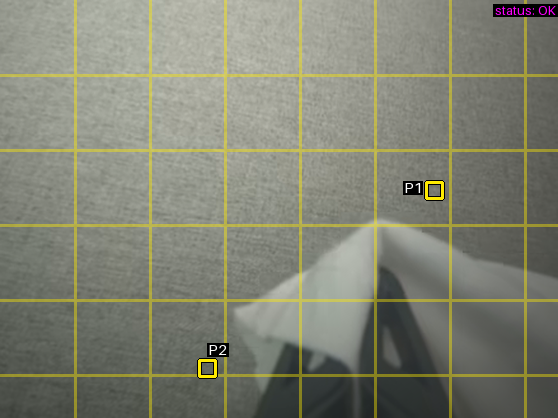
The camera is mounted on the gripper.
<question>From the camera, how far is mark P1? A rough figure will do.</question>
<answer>Approximately 23 cm.</answer>
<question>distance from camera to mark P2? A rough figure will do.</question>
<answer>Approximately 17 cm.</answer>
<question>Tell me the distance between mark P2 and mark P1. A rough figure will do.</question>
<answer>Approximately 11 cm.</answer>
